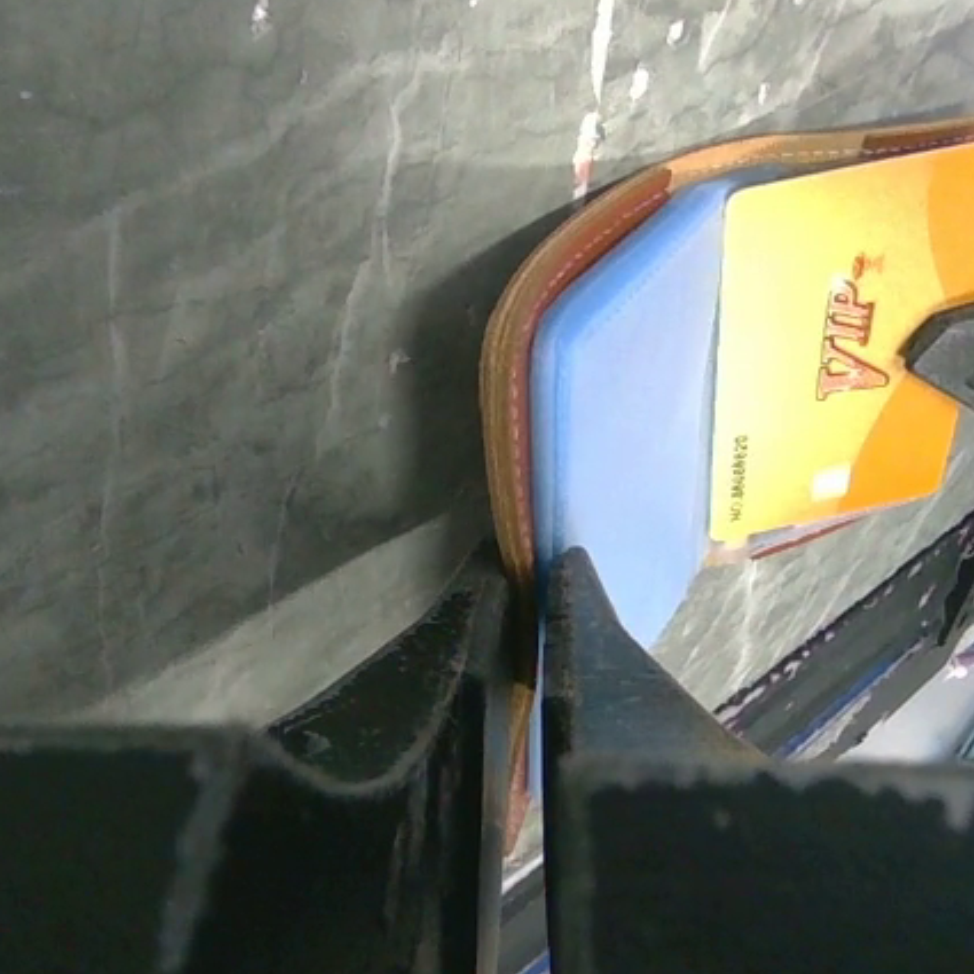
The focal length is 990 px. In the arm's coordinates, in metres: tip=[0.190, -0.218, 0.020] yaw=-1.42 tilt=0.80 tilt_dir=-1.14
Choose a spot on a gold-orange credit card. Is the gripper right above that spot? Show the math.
Gold-orange credit card: at (860, 244)
Spot straight below the gripper: (460, 500)
Offset right in the image: about 0.077 m
Offset up in the image: about 0.025 m
Image right, in the arm's axes = (cos(yaw), sin(yaw)) = (cos(-1.42), sin(-1.42)) = (0.150, -0.989)
Image up, in the arm's axes = (-sin(yaw), cos(yaw)) = (0.989, 0.150)
Move = offset right * image right + offset up * image up = 0.077 * (0.150, -0.989) + 0.025 * (0.989, 0.150) = (0.036, -0.072) m
New position = tip + move = (0.190, -0.218) + (0.036, -0.072) = (0.226, -0.290) m
Length of the move = sqrt(0.036^2 + (-0.072)^2) = 0.080 m
Lined up (within 0.02 m)? 0.080 >= 0.02, so no
